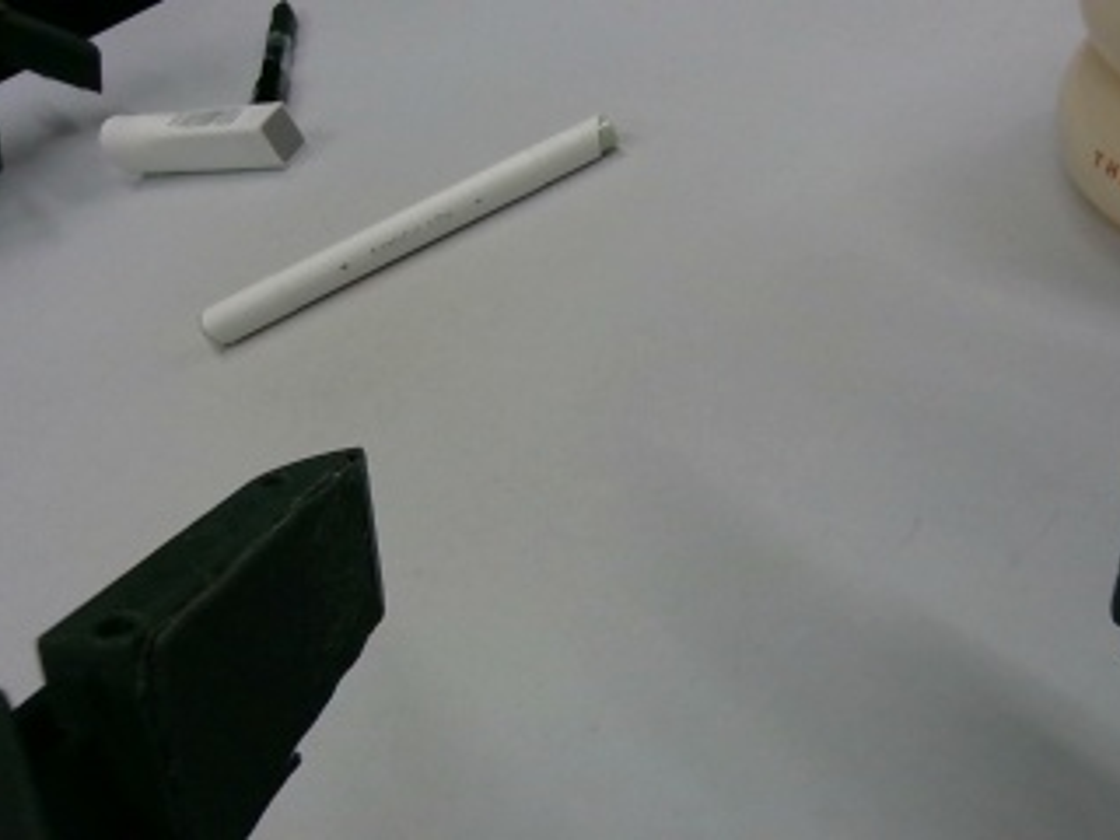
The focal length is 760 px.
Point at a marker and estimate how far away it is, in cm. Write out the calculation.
Location: (568, 148)
Edges: (207, 331), (611, 130)
Size in pixels = √((611 - 207)² + (331 - 130)²) = 451 px
Real size ≈ 14.3 cm
Depth = focal length × real size / size in pixels = 760 × 14.3 / 451 = 24.1 cm
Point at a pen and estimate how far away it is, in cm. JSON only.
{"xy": [274, 85], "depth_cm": 34.7}
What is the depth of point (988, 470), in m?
0.153
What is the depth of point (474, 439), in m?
0.191
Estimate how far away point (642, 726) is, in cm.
13.8
